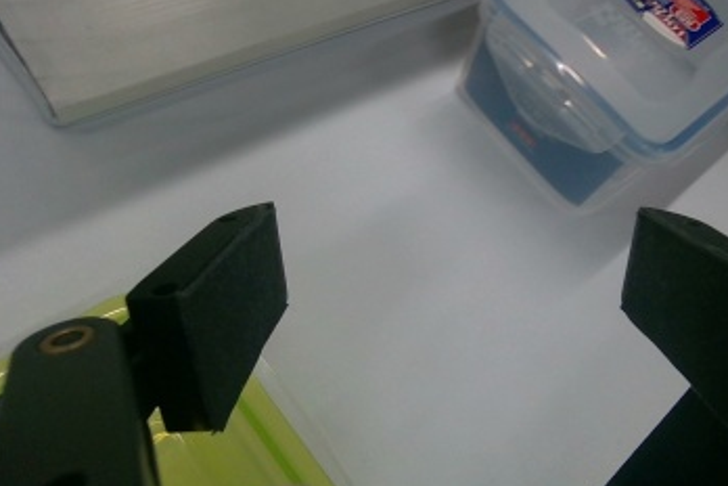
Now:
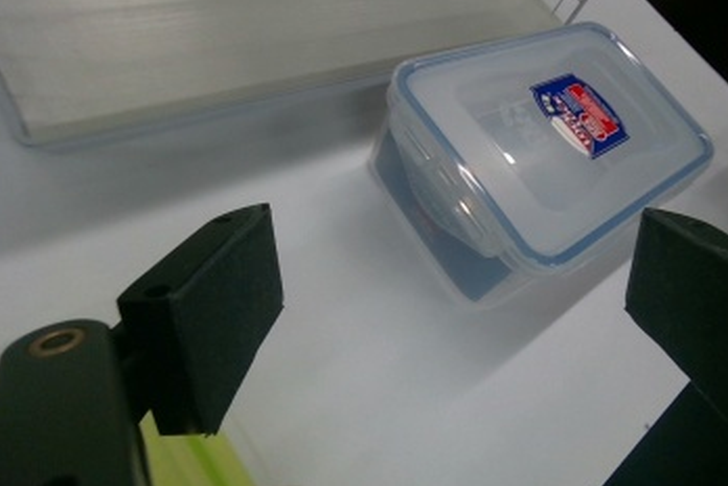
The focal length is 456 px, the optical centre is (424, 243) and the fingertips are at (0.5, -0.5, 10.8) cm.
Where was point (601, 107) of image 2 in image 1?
out of view
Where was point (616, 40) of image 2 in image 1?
out of view
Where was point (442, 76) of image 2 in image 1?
out of view
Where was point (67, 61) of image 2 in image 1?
[82, 39]
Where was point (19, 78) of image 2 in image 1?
[39, 61]
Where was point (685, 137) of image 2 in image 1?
out of view
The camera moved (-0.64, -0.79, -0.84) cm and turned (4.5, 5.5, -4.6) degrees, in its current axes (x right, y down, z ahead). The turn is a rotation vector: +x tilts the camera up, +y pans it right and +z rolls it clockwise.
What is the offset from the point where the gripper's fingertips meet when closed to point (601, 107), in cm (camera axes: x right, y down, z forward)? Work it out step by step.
Same point in image 1: out of view, so can't triangulate
Depth by eye ≈ 25.4 cm
Right of the camera = (x - centre x) · depth / focal length = (601 - 424) · 25.4 / 456 = 9.9 cm
Down from the camera = (y - centre y) · depth / focal length = (107 - 243) · 25.4 / 456 = -7.6 cm
From the fingertips = (right, down, depth) - fingertips = (9.9, -7.6, 25.4) - (0.5, -0.5, 10.8) = (9.4, -7.1, 14.6) cm
Is that point where the fingertips would close? no
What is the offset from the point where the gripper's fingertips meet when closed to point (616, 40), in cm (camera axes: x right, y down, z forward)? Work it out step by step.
Same point in image 1: out of view, so can't triangulate
Depth by eye ≈ 30.6 cm
Right of the camera = (x - centre x) · depth / focal length = (616 - 424) · 30.6 / 456 = 12.9 cm
Down from the camera = (y - centre y) · depth / focal length = (40 - 243) · 30.6 / 456 = -13.6 cm
From the fingertips = (right, down, depth) - fingertips = (12.9, -13.6, 30.6) - (0.5, -0.5, 10.8) = (12.4, -13.1, 19.8) cm
Is that point where the fingertips would close? no
